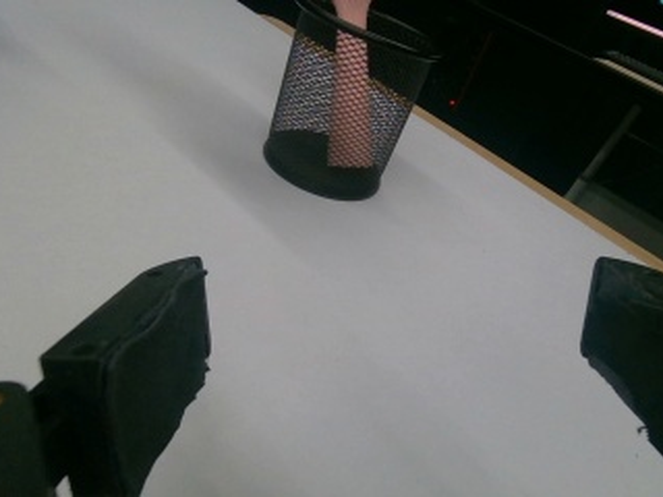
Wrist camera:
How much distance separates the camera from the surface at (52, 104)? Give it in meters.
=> That's 0.268 m.
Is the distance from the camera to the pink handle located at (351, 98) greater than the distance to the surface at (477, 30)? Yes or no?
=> no
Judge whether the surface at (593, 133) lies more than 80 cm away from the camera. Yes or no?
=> yes
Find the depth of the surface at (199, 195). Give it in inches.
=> Around 9.6 in.
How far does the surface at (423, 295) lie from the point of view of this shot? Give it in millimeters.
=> Close to 236 mm.
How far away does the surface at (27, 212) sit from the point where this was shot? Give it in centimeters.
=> 19.7 cm.
